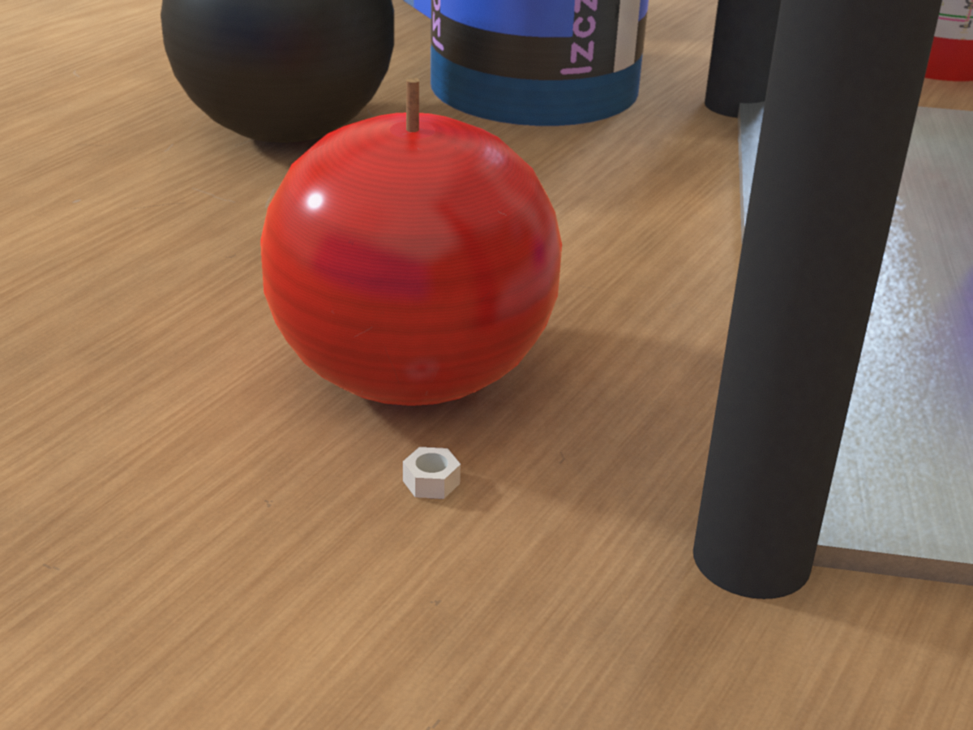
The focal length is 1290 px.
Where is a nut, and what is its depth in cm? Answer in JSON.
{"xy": [431, 473], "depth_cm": 24.6}
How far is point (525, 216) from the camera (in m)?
0.25
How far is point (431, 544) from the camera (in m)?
0.24
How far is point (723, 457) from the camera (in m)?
0.22
